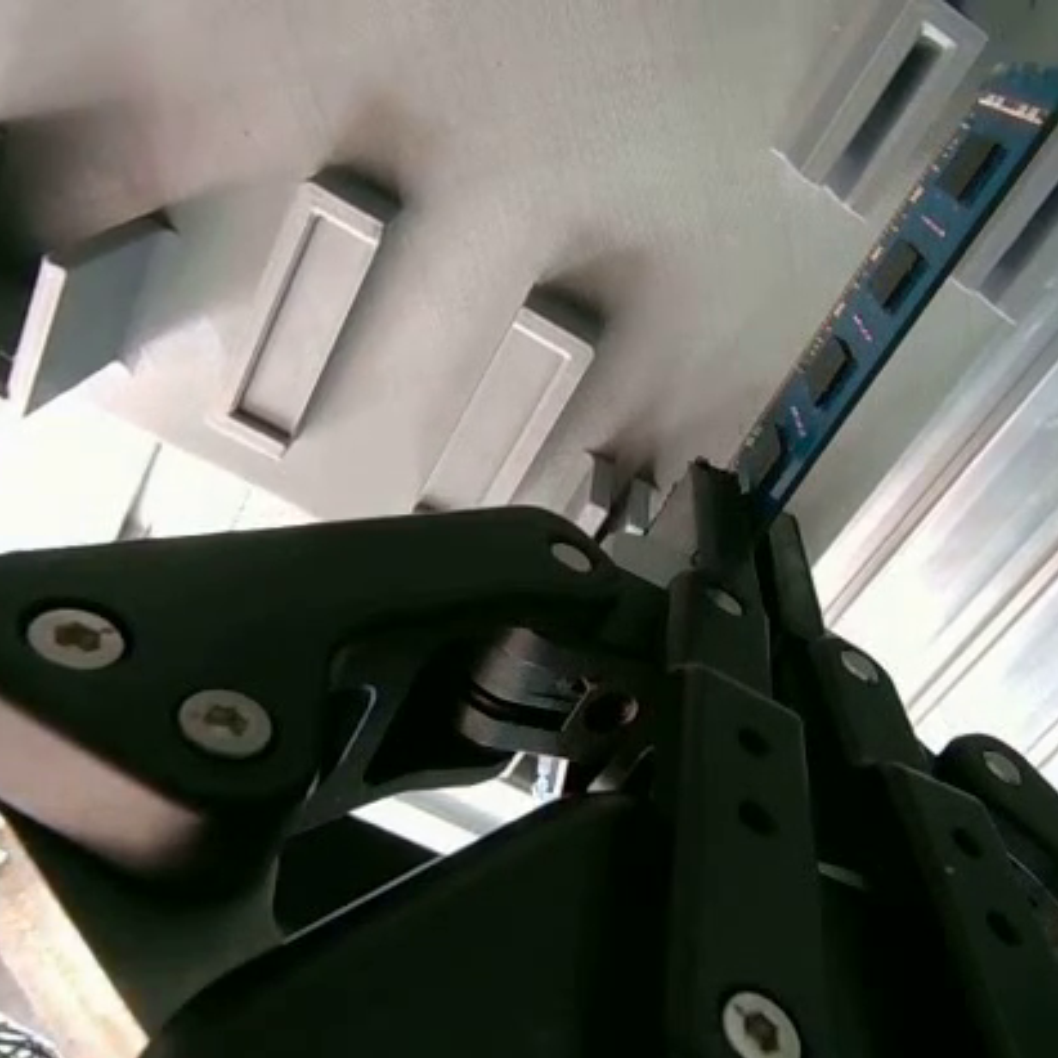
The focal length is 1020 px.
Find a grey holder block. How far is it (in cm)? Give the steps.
Pixel: (338, 217)
Endpoints: (245, 440), (355, 179)
Apparent size = sqrt((355 - 245)**2 + (440 - 179)**2) = 283 px
Real size ~ 6.0 cm
Depth = focal length * real size / apparent size = 1020 * 6.0 / 283 = 21.6 cm
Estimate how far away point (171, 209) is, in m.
0.207
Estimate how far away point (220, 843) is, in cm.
7.2
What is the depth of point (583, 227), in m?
0.208
